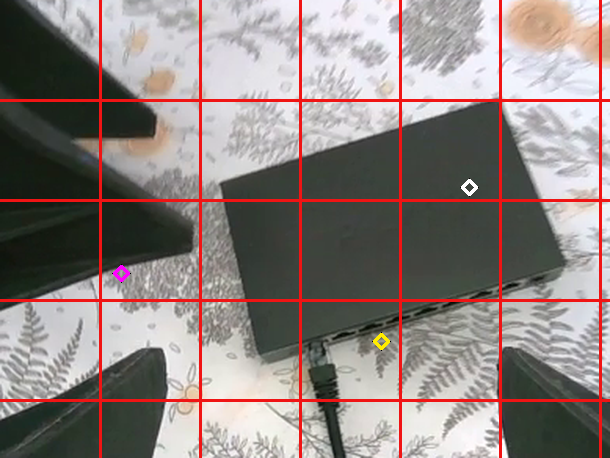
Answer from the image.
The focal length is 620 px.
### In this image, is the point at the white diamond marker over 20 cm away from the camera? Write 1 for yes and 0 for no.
1

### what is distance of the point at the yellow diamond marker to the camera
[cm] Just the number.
31.9

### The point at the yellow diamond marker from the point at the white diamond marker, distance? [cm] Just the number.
9.2

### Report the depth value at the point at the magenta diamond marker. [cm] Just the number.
36.2

